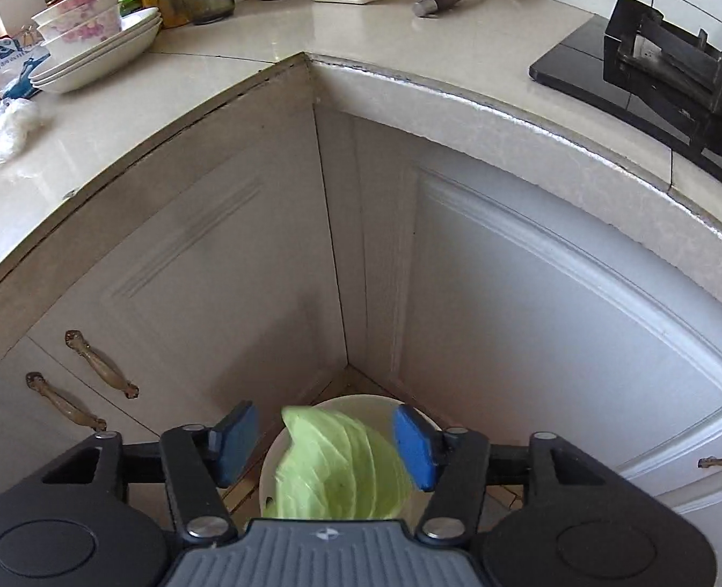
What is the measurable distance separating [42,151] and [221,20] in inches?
11.92

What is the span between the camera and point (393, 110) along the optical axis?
29.1 cm

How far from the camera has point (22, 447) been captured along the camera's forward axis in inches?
11.13

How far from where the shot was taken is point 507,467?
0.084 metres

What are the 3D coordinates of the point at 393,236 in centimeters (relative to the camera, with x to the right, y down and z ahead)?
(4.1, -7.1, 49.9)

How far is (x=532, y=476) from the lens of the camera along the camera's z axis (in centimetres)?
7.1

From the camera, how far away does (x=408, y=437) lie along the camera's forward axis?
113 mm

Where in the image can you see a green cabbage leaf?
(341, 471)

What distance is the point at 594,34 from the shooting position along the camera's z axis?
354 millimetres

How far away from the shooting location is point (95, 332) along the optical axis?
12.78 inches

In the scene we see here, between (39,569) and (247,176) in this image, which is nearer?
(39,569)

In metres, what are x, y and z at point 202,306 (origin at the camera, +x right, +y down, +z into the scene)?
(-0.185, 0.014, 0.443)

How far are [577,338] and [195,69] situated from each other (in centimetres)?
46.3

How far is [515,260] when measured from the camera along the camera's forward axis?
15.06 inches

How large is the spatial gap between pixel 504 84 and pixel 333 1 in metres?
0.306

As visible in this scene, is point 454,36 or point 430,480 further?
point 454,36

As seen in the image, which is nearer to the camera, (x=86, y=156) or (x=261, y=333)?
(x=86, y=156)

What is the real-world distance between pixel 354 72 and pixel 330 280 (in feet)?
1.343

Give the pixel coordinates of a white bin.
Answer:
(268, 466)
